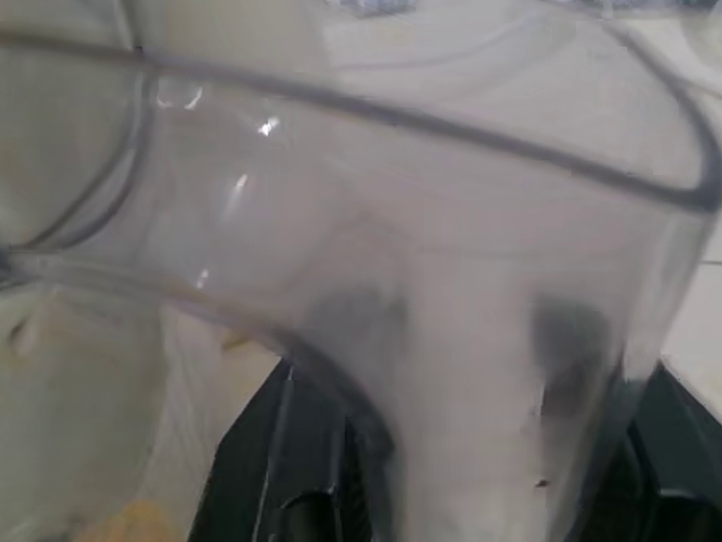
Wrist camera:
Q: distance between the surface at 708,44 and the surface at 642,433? 16 inches
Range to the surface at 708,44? 15 inches
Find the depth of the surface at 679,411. 3 inches
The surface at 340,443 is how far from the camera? 3 inches
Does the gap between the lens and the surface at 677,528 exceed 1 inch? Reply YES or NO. YES
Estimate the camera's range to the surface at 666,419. 3 inches
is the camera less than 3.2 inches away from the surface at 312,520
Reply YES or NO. YES
